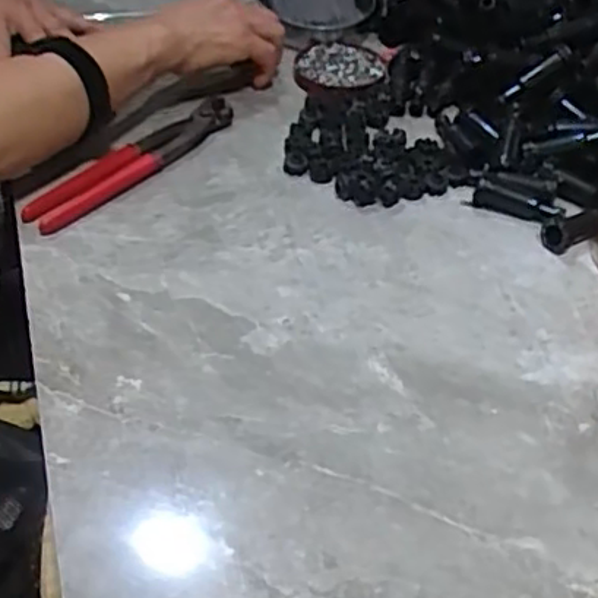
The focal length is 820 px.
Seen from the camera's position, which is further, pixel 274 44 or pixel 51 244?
pixel 274 44

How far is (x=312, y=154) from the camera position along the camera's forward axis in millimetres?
668

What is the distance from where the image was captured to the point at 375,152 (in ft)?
2.19

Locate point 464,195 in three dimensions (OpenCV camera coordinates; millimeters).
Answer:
(125, -78, 643)

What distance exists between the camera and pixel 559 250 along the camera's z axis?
599mm

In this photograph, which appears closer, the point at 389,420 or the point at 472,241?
the point at 389,420

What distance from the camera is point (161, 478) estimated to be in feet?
1.46

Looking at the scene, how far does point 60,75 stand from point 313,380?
0.986 ft

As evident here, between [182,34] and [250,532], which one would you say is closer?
[250,532]

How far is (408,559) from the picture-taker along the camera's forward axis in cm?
41.3

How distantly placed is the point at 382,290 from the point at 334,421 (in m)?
0.12

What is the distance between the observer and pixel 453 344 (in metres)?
0.53

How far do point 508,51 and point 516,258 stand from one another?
215mm

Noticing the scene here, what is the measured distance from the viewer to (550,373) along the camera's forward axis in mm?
516

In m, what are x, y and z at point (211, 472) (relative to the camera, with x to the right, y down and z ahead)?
(-0.049, 0.097, 0.449)

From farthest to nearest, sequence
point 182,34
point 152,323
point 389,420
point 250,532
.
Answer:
point 182,34
point 152,323
point 389,420
point 250,532

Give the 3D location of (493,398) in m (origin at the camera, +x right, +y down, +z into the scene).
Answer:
(0.117, 0.060, 0.497)

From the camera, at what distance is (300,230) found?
0.61m

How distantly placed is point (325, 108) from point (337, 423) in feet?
1.08

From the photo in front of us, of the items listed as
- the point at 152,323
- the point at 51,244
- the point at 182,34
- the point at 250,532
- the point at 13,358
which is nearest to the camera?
the point at 250,532

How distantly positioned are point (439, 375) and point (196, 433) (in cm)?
15.4

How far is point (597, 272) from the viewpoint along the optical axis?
0.59 metres

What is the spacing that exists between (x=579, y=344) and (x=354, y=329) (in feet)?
0.47
